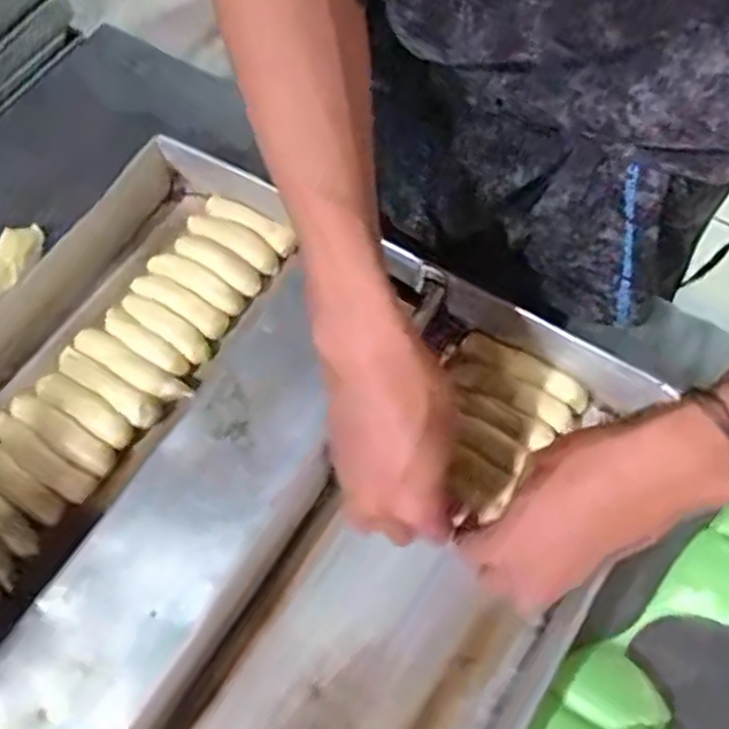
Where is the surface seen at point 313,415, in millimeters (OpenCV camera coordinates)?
(-33, 33, 446)

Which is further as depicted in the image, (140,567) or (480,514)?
(480,514)

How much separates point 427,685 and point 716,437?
0.24 m

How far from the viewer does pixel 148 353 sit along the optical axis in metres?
0.52

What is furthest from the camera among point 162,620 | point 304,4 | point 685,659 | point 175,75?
point 175,75

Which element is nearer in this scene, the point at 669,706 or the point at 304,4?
the point at 304,4

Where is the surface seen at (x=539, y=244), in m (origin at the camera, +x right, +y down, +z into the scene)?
(0.119, -0.082, 0.478)

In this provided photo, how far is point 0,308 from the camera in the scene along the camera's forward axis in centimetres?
50.5

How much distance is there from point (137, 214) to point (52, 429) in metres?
0.20

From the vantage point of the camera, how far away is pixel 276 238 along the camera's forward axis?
1.846 feet

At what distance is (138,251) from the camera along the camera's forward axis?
1.918ft

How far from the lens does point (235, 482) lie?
0.44 m

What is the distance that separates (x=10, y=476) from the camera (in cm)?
47.4

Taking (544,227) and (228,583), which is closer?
(228,583)

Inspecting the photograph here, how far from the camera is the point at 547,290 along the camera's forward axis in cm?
50.9

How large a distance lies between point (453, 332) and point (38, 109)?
0.46 metres

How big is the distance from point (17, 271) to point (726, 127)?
503 millimetres

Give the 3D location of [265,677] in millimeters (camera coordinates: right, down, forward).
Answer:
(-63, 199, 447)

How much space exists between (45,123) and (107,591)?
0.47m

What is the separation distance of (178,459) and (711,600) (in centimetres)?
34.3

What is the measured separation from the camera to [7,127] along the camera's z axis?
65.3 centimetres

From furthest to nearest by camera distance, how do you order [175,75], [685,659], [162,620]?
[175,75]
[685,659]
[162,620]

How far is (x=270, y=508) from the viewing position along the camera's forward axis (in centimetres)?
43.4
